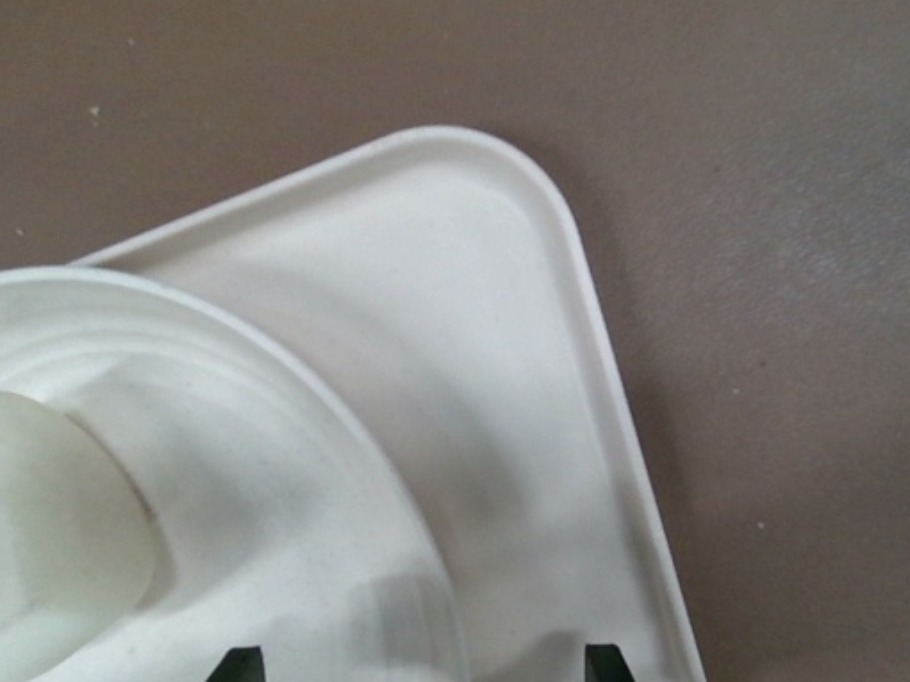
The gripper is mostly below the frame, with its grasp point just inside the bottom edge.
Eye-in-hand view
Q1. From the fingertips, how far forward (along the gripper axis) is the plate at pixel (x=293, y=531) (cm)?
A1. about 1.8 centimetres

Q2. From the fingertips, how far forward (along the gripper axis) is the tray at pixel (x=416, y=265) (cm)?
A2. about 1.4 centimetres

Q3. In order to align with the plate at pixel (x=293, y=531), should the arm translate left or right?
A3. left

